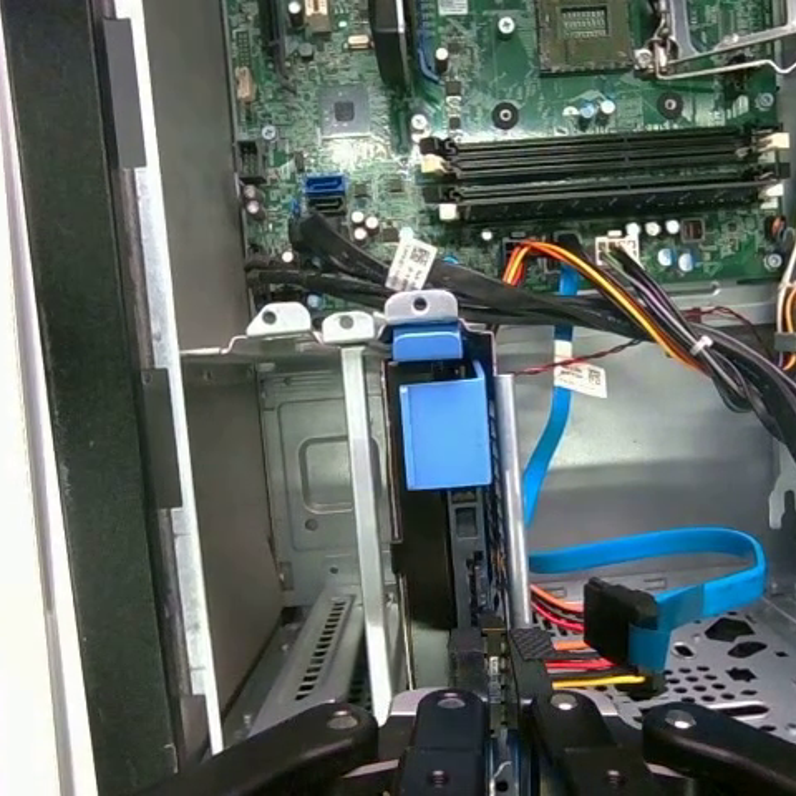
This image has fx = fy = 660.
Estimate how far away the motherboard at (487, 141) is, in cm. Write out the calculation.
Real size: about 23.7 cm
Opposite edges: (237, 141), (776, 141)
Apparent size = 776 - 237 = 539 px
Depth = focal length * real size / apparent size = 660 * 23.7 / 539 = 29.0 cm
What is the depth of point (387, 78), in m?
0.27
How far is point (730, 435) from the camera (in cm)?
32.8
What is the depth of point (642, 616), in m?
0.17
